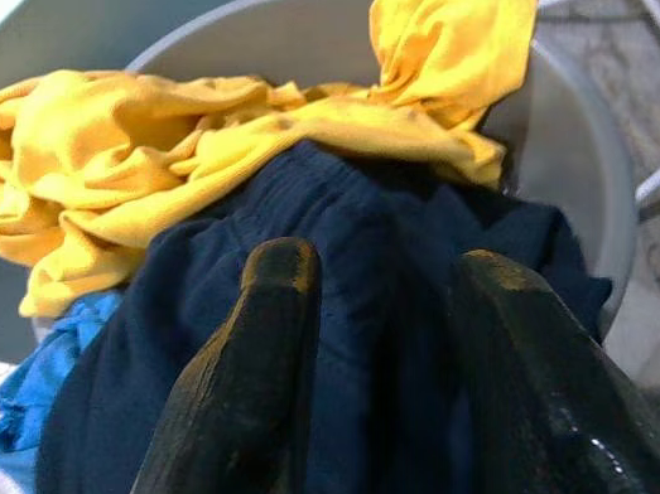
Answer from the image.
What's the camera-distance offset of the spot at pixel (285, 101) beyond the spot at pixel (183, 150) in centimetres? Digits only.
9.7

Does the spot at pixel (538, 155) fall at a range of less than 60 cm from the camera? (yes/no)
yes

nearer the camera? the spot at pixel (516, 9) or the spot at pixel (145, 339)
spot at pixel (145, 339)

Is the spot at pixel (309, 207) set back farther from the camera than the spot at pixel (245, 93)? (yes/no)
no

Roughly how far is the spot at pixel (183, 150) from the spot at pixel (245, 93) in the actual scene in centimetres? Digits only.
8.6

